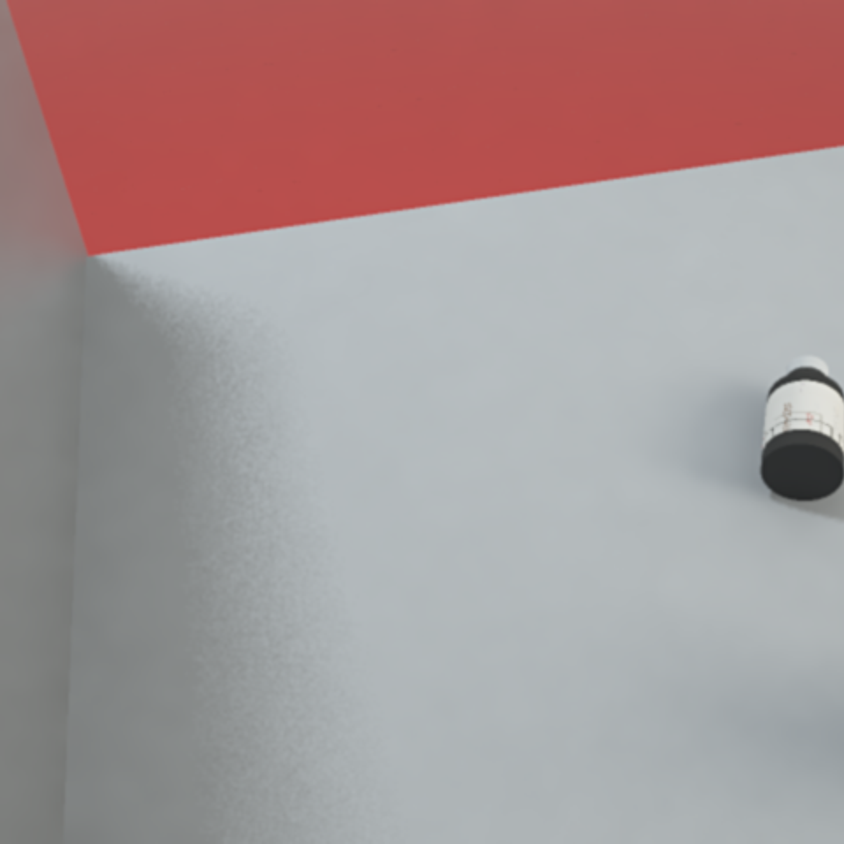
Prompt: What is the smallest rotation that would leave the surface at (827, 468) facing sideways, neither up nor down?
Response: About 0 degrees

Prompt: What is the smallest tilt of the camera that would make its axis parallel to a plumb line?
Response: About 48 degrees

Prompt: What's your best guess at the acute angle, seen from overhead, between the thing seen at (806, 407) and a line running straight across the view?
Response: About 71 degrees

